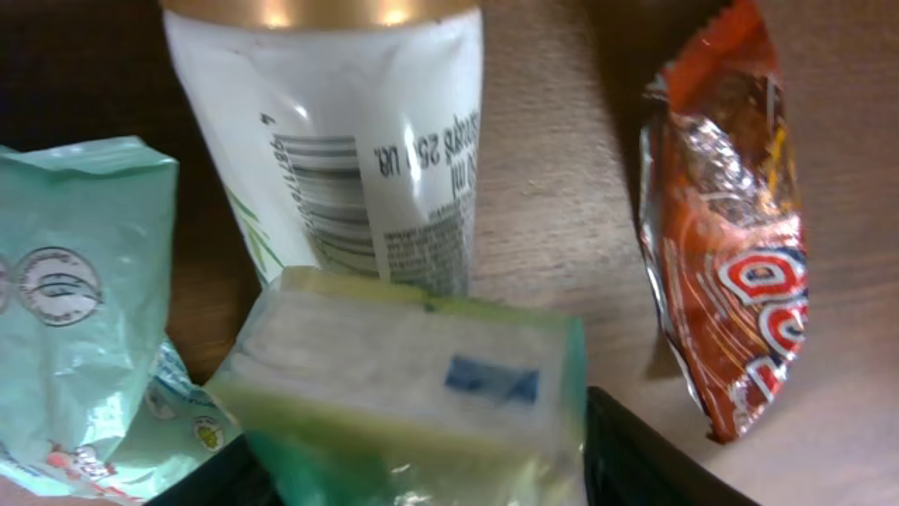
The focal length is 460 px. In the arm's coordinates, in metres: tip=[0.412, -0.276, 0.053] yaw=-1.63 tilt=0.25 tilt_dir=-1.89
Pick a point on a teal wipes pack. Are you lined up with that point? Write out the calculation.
Teal wipes pack: at (110, 426)
Going straight down, the gripper lands at: (403, 266)
Gap right in the picture ≈ -0.069 m
Gap up in the picture ≈ -0.003 m
Picture right, in the arm's axes = (cos(yaw), sin(yaw)) = (cos(-1.63), sin(-1.63)) = (-0.059, -0.998)
Picture up, in the arm's axes = (-sin(yaw), cos(yaw)) = (0.998, -0.059)
Move = gap right · picture right + gap up · picture up = -0.069 · (-0.059, -0.998) + (-0.003) · (0.998, -0.059) = (0.001, 0.069) m
Target = tip + move = (0.412, -0.276) + (0.001, 0.069) = (0.413, -0.207) m
Length of the move = √(0.001² + 0.069²) = 0.069 m
Lined up (within 0.02 m)? 0.069 ≥ 0.02, so no
